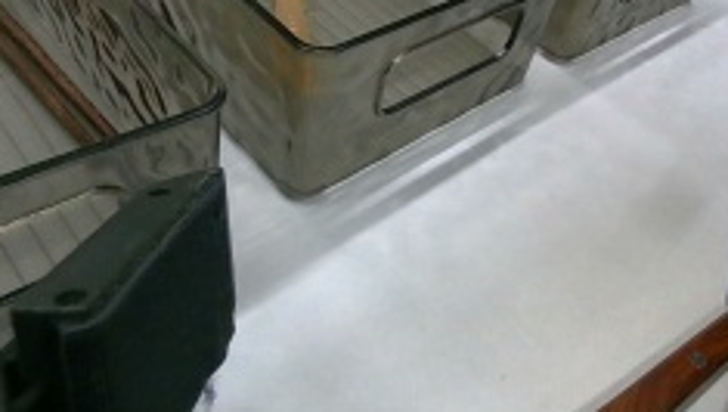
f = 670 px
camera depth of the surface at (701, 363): 234 millimeters.
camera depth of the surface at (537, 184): 296 millimeters.
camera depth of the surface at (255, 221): 263 millimeters.
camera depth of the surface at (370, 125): 262 millimeters.
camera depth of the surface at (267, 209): 267 millimeters.
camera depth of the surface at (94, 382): 67 millimeters.
